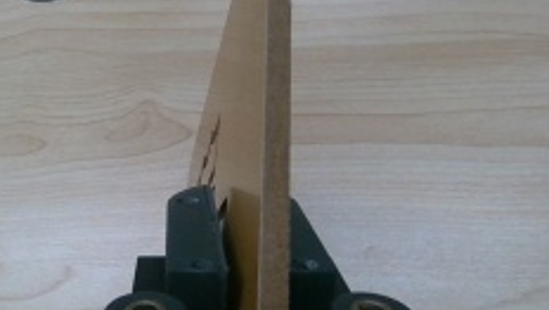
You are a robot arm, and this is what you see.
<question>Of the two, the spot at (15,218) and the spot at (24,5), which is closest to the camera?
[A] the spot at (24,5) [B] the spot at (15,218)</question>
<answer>B</answer>
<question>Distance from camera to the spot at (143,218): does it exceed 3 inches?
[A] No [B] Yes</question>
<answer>B</answer>
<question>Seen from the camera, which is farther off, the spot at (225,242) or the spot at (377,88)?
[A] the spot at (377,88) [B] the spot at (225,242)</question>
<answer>A</answer>
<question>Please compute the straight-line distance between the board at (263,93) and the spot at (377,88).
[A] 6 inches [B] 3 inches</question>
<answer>A</answer>
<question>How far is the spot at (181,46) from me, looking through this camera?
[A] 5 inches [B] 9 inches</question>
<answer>B</answer>
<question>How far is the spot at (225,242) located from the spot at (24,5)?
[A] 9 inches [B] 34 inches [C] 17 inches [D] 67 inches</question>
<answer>A</answer>
